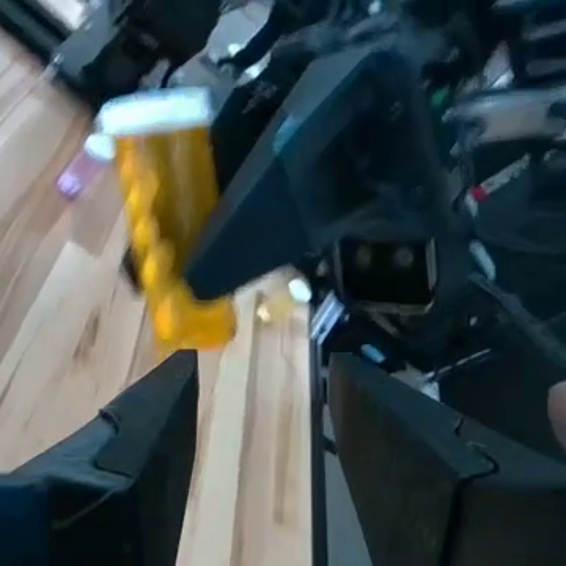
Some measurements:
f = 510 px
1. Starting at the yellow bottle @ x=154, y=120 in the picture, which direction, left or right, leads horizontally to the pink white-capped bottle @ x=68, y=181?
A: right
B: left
B: left
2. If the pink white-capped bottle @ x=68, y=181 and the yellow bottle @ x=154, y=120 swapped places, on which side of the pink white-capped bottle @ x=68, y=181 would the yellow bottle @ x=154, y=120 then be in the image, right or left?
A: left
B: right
A: left
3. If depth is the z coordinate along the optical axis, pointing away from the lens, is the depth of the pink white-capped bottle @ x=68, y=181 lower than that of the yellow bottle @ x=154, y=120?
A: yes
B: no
B: no
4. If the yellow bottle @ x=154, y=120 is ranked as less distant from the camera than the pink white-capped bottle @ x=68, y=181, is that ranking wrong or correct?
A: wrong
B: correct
B: correct
